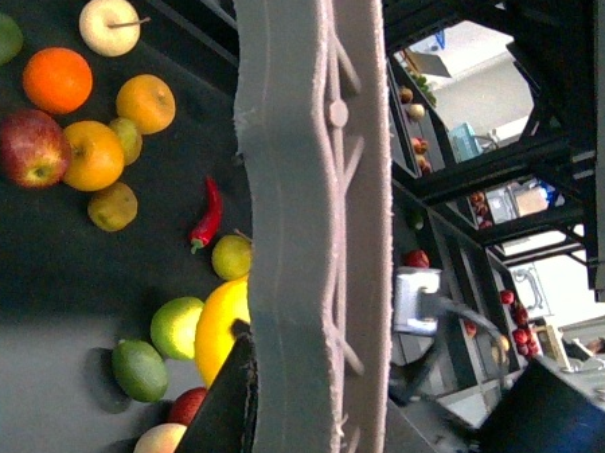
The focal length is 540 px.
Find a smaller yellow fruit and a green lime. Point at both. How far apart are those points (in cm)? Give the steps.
Smaller yellow fruit: pixel (113, 206), depth ≈ 64.1 cm
Green lime: pixel (140, 374), depth ≈ 58.7 cm
Offset across the image ≈ 19.2 cm
Depth offset = 64.1 - 58.7 = 5.4 cm
Straight-line distance = √(offset across the image² + depth offset²) = √(19.2² + 5.4²) = 19.9 cm
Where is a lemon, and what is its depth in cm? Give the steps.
Pixel: (174, 321)
Edges: (169, 356), (180, 297)
Span in pixels = √((180 - 169)² + (356 - 297)²) = 60 px
Physical span ≈ 7.4 cm
Distance = focal length · physical span / span in pixels = 540 · 7.4 / 60 = 66.6 cm
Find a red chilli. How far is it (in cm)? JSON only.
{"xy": [203, 233], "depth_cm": 79.8}
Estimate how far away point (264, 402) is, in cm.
6.4
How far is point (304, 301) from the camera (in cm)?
6.1
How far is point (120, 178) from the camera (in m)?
0.72
